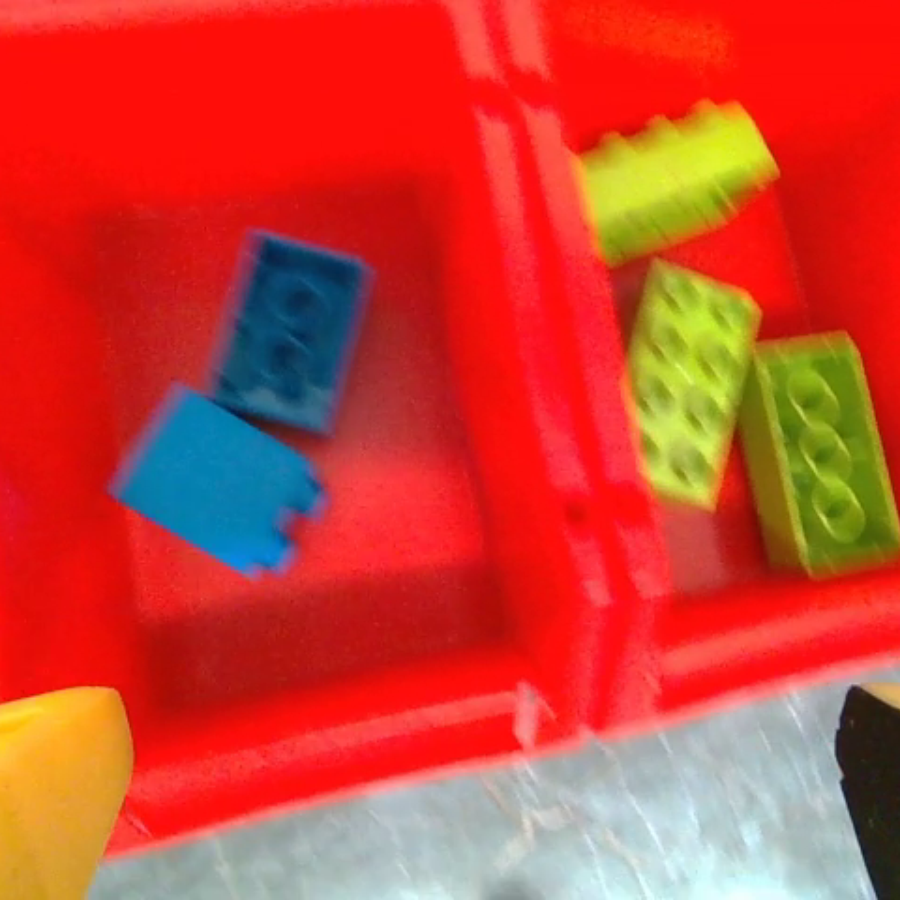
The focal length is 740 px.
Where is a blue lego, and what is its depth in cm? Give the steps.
Pixel: (205, 477)
Endpoints: (143, 437), (288, 524)
Size in the image = √((288 − 143)² + (524 − 437)²) = 169 px
True size ≈ 4.0 cm
Depth = focal length × true size / size in the image = 740 × 4.0 / 169 = 17.5 cm
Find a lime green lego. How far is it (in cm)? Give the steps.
Pixel: (810, 432)
Endpoints: (750, 471), (877, 440)
Size in the image = √((877 − 750)² + (471 − 440)²) = 131 px
True size ≈ 3.6 cm
Depth = focal length × true size / size in the image = 740 × 3.6 / 131 = 20.3 cm
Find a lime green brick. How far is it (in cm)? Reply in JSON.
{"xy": [660, 186], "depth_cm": 20.3}
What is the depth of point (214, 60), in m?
0.161
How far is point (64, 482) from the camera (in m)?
0.167
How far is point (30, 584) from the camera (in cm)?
14.3
